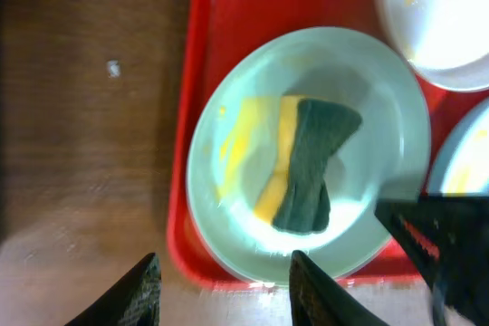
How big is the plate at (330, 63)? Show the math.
Actual span: about 19.1 cm
Edges: (233, 272), (380, 43)
Span in pixels = sqrt((380 - 233)^2 + (272 - 43)^2) = 272 px
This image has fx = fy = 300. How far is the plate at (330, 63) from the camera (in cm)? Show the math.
Distance from the camera = focal length * actual span / span in pixels = 300 * 19.1 / 272 = 21.1 cm
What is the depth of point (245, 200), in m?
0.220
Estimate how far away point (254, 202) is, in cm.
22.2
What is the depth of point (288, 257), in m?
0.239
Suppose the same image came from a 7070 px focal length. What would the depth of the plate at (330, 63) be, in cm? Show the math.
Distance from the camera = focal length * actual span / span in pixels = 7070 * 19.1 / 272 = 496.5 cm
